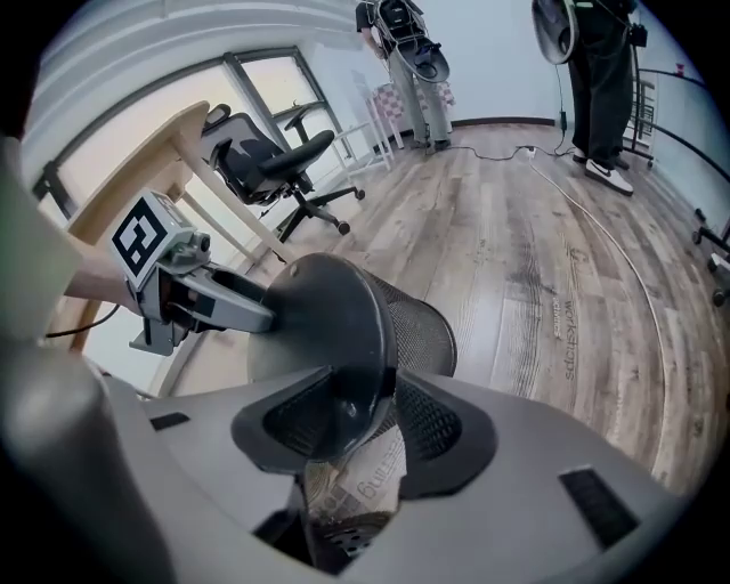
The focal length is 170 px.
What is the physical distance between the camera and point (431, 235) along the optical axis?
23.56 inches

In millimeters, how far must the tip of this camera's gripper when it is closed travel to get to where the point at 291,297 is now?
73

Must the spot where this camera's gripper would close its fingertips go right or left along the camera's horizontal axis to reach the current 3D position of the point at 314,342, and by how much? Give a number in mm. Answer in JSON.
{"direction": "left", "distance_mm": 28}

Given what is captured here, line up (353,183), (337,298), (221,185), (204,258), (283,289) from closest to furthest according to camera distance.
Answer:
(337,298) < (283,289) < (204,258) < (221,185) < (353,183)

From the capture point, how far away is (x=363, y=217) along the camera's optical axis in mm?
896

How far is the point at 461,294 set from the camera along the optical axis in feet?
1.369

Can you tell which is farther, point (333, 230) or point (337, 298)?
point (333, 230)

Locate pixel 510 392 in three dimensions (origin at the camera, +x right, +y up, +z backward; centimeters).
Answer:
(28.2, -20.4, -24.7)

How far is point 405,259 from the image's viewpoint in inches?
22.69

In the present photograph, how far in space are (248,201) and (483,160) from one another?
4.704 ft

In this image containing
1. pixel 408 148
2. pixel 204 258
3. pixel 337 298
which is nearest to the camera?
pixel 337 298

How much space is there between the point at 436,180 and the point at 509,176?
0.406 meters

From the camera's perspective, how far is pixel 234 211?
48.3 cm

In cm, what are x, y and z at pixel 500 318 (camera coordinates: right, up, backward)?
(31.2, -7.1, -33.9)

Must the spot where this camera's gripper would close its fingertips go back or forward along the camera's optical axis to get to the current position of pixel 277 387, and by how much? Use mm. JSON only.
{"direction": "back", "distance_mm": 43}

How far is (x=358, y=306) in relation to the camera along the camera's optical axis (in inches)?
4.28

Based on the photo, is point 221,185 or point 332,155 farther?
point 332,155

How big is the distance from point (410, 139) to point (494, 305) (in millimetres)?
2762

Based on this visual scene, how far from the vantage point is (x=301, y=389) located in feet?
0.222

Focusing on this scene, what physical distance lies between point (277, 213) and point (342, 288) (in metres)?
1.521

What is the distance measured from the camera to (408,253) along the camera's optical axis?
0.586 metres

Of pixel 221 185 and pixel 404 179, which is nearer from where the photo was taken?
pixel 221 185

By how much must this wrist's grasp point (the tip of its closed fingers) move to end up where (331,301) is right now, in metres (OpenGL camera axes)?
(-0.016, 0.044, -0.007)

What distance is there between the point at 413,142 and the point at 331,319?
2671 mm

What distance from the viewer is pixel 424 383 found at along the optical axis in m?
0.076

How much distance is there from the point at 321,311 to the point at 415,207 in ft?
2.660

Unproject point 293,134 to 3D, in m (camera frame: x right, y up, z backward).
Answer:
(-0.744, 1.602, -1.361)
